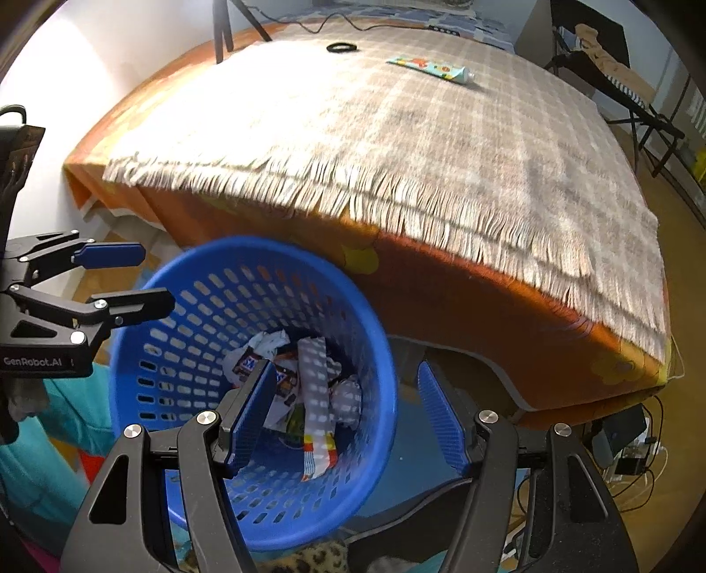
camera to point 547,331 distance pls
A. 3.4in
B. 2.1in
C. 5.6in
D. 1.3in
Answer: C
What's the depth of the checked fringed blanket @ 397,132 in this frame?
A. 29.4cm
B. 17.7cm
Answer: B
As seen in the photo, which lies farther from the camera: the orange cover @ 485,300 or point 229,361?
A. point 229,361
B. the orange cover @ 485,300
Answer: A
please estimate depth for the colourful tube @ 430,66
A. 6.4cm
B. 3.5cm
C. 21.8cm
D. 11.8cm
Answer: C
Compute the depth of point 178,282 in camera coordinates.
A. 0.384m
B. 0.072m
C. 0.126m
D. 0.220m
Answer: D
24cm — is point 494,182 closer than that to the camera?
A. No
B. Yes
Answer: B
